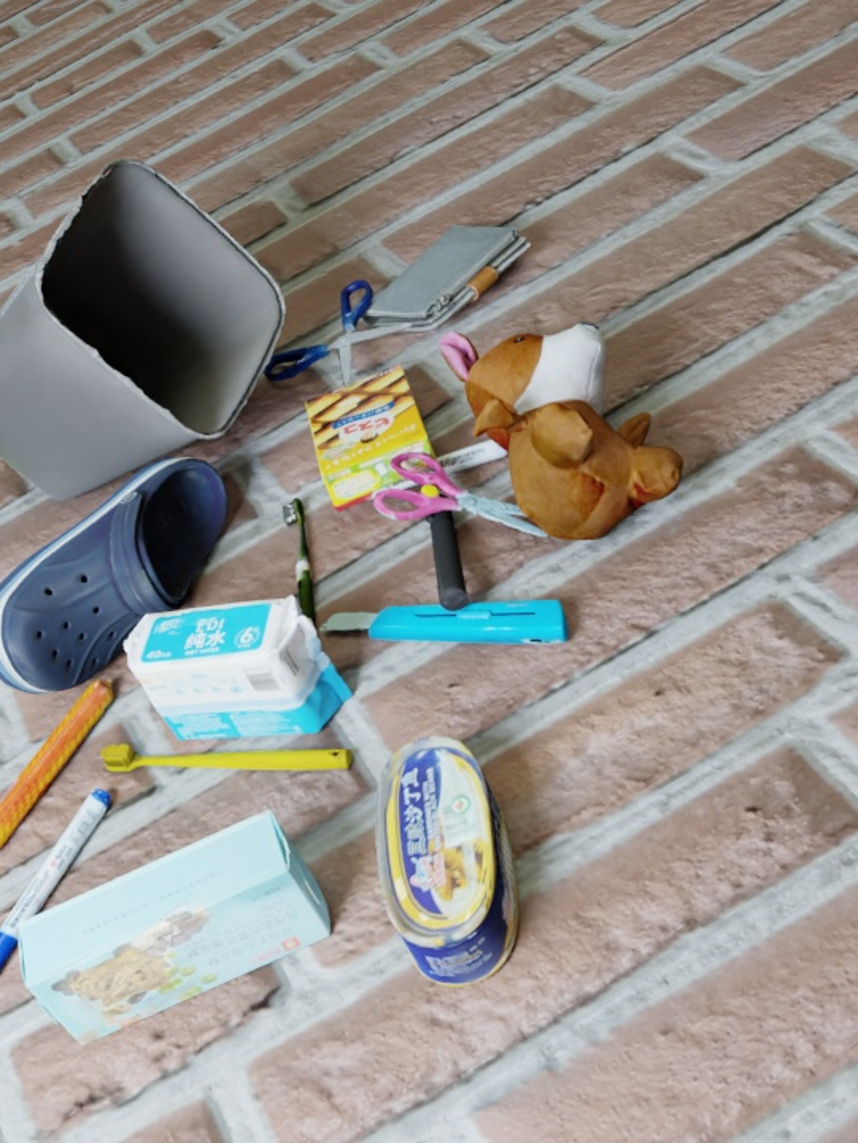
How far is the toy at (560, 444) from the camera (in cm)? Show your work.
Edges: (453, 332), (585, 538)
Physical size across the line of sight ≈ 17.6 cm
Size in pixels = sqrt((585 - 453)^2 + (538 - 332)^2) = 245 px
Focal length ≈ 1460 px
Depth = focal length * physical size / size in pixels = 1460 * 17.6 / 245 = 104.9 cm
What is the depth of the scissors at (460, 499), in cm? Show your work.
Edges: (376, 509), (541, 529)
Physical size across the line of sight ≈ 12.2 cm
Size in pixels = sqrt((541 - 376)^2 + (529 - 509)^2) = 166 px
Depth = focal length * physical size / size in pixels = 1460 * 12.2 / 166 = 107.3 cm
